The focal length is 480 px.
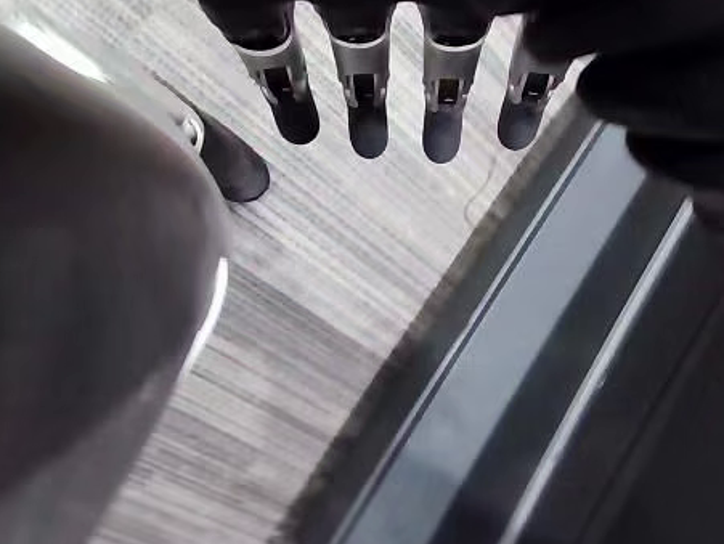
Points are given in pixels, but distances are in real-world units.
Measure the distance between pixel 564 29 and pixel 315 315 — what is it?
562 millimetres

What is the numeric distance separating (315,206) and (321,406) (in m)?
0.250

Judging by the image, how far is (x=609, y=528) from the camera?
637 millimetres

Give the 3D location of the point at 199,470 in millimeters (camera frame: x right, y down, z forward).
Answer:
(-181, 226, 586)

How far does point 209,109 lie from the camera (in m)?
0.555

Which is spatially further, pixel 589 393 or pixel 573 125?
pixel 573 125

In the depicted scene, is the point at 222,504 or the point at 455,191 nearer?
the point at 222,504

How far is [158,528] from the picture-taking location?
57.8cm

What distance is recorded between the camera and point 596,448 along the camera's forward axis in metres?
0.624

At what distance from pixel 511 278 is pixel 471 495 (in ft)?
0.839

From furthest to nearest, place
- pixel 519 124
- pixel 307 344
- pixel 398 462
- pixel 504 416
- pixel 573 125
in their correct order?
pixel 573 125
pixel 307 344
pixel 504 416
pixel 398 462
pixel 519 124

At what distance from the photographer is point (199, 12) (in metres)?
0.541

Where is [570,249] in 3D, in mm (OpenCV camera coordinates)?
(258, -28, 577)

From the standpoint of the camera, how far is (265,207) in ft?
1.912

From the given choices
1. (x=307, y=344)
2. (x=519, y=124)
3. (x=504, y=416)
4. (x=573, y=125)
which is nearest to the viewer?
(x=519, y=124)

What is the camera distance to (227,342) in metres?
0.583

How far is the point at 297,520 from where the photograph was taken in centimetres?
62.9

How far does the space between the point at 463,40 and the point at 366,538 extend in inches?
20.32

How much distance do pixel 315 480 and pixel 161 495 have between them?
0.562 feet

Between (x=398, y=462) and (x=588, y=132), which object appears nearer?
(x=398, y=462)

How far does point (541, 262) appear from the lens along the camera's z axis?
563 millimetres

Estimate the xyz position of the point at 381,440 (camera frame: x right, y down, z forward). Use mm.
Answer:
(23, 186, 543)

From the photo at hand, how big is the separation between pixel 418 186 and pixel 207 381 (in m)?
0.346
